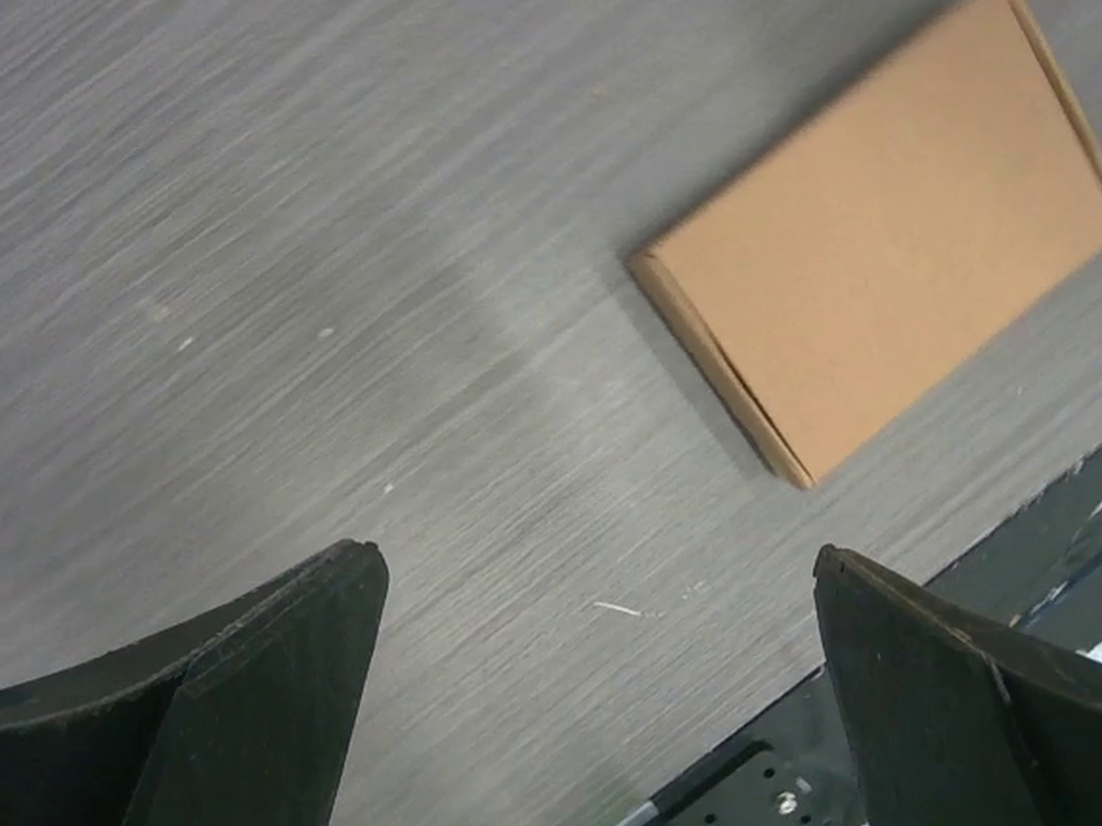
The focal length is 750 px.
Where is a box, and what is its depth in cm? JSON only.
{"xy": [835, 282], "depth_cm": 32.8}
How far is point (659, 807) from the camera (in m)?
0.41
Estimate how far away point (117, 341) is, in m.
0.30
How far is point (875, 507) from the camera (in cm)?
39.5
